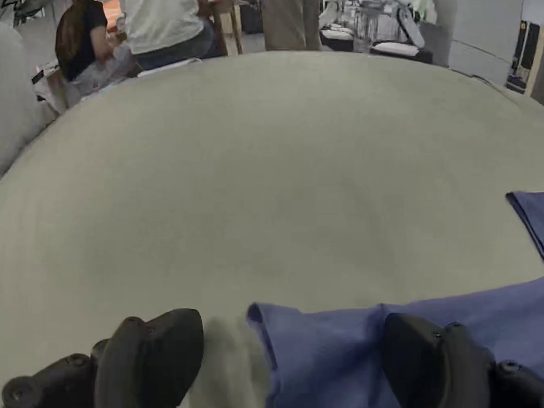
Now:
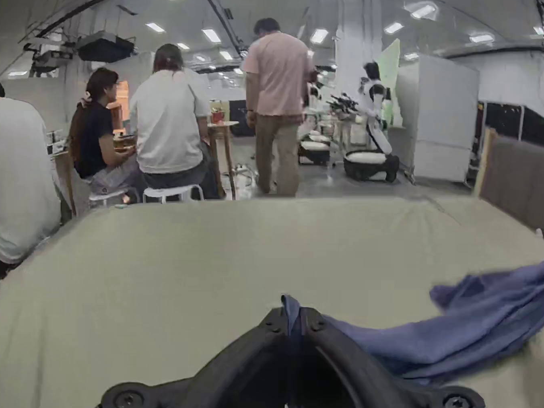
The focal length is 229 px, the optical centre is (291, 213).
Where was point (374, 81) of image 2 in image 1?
out of view
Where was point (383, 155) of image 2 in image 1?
[415, 48]
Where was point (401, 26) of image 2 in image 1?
out of view
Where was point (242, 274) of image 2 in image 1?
[241, 101]
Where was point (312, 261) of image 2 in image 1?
[352, 90]
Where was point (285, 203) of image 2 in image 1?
[307, 52]
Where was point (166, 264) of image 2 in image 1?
[135, 113]
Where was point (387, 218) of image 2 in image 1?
[442, 76]
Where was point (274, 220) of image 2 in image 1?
[292, 61]
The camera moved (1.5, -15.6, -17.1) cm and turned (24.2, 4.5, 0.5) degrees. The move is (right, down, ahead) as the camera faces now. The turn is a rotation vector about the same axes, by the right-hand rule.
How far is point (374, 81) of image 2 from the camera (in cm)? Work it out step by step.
Same point in image 1: out of view, so can't triangulate
Depth by eye ≈ 238.8 cm
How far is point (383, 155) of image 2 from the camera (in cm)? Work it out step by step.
Same point in image 1: (415, 48)
Lens distortion: too large to triangulate
Depth by eye ≈ 268.3 cm
